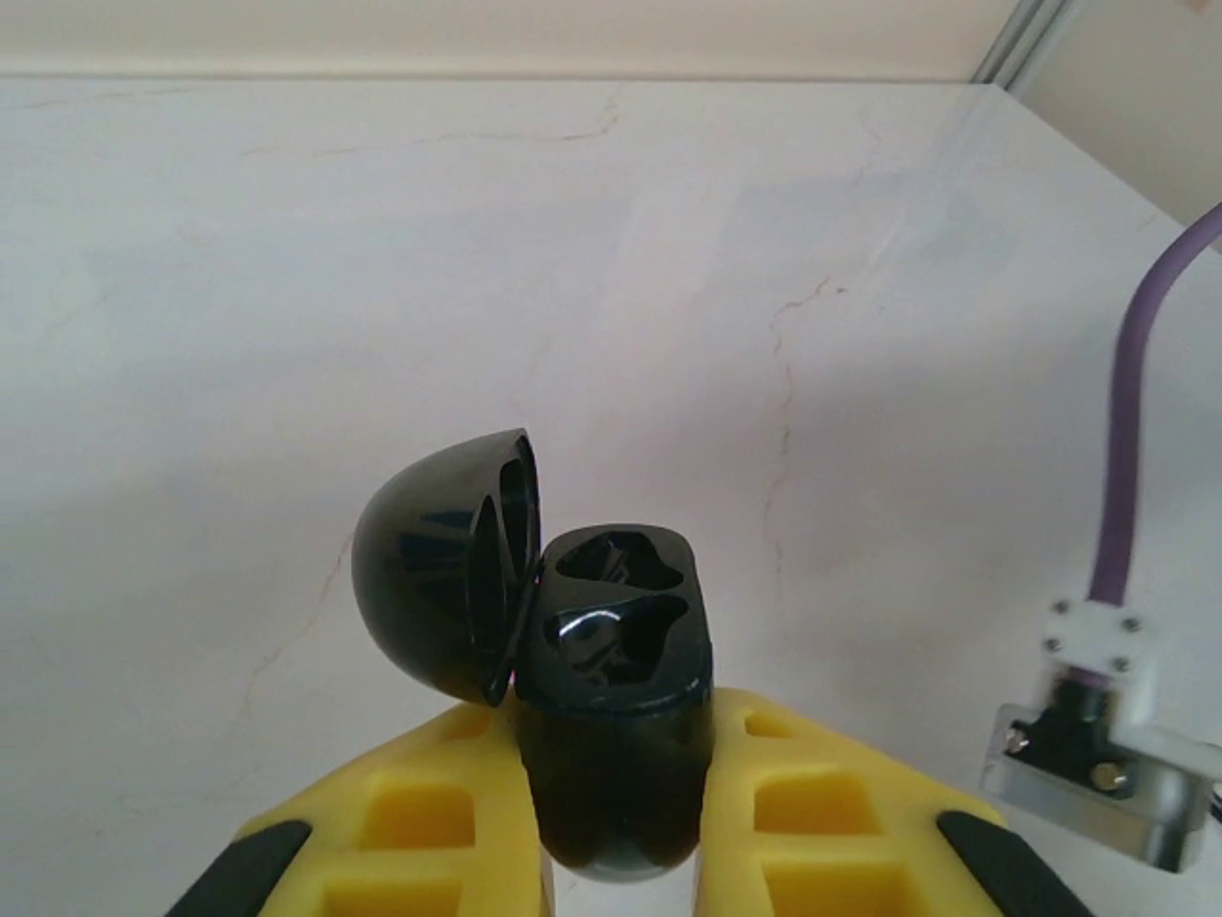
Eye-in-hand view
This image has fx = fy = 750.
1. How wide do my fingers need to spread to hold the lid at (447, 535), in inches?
0.9in.
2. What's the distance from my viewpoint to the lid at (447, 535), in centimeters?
7.7cm.
